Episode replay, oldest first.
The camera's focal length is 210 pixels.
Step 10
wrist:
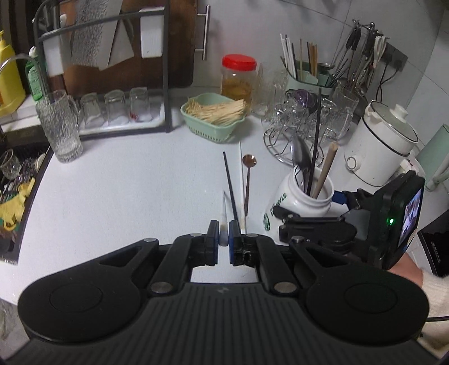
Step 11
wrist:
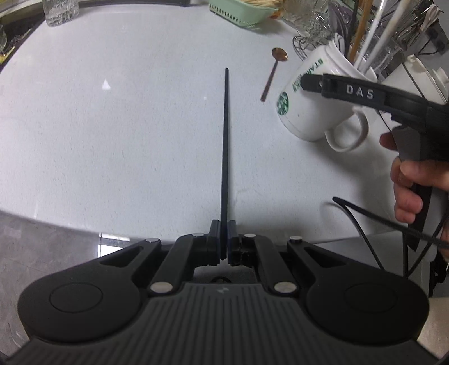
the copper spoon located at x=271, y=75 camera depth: 299 mm
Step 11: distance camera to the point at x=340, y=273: 61 mm
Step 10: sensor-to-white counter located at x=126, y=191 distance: 378 mm
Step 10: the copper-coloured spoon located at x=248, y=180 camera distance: 436 mm
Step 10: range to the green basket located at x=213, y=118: 476 mm
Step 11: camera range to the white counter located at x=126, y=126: 202 mm
